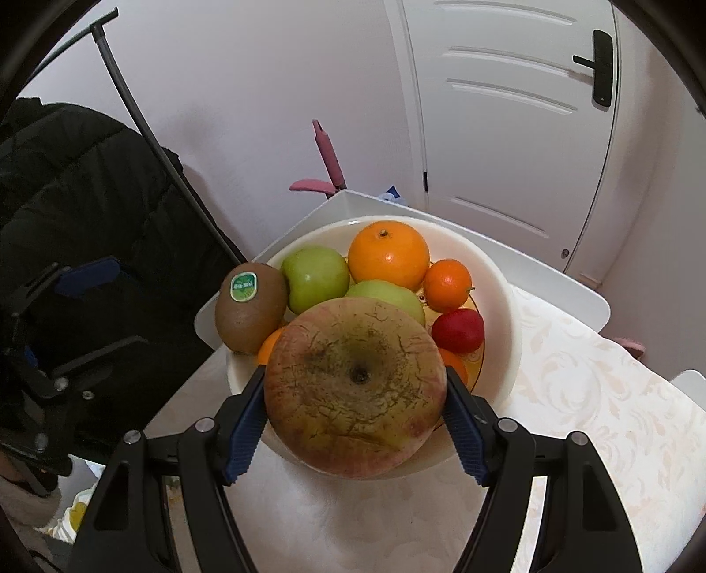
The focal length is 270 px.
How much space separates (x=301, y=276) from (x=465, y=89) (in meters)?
1.008

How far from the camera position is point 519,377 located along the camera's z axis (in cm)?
15.4

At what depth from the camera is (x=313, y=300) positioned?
17.8 centimetres

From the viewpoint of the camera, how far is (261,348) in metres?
0.158

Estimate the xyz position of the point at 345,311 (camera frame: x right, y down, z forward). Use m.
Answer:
(-0.003, 0.004, 0.100)

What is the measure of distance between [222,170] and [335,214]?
472 millimetres

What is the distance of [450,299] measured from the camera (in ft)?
0.558

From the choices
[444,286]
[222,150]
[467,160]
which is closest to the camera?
[444,286]

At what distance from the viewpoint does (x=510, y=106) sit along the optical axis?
632 mm

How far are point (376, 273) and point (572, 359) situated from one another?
0.528 ft

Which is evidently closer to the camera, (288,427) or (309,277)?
(288,427)

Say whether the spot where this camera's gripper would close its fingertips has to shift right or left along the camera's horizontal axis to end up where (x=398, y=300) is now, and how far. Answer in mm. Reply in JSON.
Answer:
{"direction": "right", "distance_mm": 24}

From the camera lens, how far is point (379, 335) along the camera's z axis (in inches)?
3.71

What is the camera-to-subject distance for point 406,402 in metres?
0.082

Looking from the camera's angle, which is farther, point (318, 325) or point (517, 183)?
point (517, 183)

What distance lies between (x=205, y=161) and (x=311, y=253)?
1.743 feet

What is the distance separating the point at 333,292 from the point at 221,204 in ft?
1.867

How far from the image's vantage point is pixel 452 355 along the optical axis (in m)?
0.147

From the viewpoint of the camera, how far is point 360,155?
867 mm

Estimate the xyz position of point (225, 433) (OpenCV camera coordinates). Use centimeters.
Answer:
(-3.9, 4.1, 6.9)

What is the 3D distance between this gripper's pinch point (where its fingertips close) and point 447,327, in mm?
68

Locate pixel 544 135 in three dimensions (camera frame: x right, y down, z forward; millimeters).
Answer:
(655, -568, 620)

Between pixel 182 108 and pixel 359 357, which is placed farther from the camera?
pixel 182 108

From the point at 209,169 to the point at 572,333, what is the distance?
2.315 feet

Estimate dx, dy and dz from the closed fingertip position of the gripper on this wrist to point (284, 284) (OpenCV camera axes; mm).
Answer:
(-48, -48, 49)

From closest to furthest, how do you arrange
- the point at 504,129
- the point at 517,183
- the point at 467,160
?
the point at 504,129, the point at 517,183, the point at 467,160

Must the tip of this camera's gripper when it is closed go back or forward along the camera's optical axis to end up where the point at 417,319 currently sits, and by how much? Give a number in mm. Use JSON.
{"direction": "forward", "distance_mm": 20}
